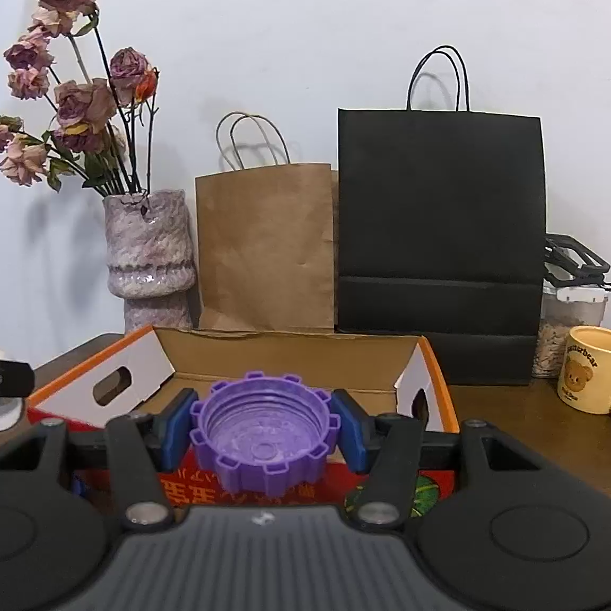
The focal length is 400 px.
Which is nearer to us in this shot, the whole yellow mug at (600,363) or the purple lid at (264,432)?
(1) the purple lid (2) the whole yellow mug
(1) the purple lid

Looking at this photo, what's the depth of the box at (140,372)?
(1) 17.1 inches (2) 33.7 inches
(1) 17.1 inches

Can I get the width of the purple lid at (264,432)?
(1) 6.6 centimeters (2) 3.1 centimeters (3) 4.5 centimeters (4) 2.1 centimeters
(3) 4.5 centimeters

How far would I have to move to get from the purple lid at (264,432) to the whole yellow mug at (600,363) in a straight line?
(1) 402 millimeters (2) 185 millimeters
(1) 402 millimeters

